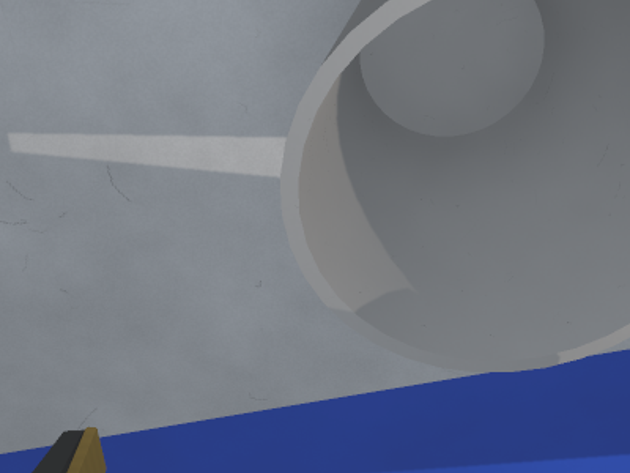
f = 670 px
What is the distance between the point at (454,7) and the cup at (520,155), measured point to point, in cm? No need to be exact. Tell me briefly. The distance separating the point at (454,7) and the cup at (520,155) is roughly 4 centimeters.
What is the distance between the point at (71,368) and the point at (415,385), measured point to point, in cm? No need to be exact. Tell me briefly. The distance separating the point at (71,368) and the point at (415,385) is roughly 12 centimeters.
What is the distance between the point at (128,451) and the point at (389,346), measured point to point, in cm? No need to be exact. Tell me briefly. The distance separating the point at (128,451) and the point at (389,346) is roughly 18 centimeters.
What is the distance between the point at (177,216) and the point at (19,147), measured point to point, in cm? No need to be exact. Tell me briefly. The distance separating the point at (177,216) and the point at (19,147) is roughly 5 centimeters.
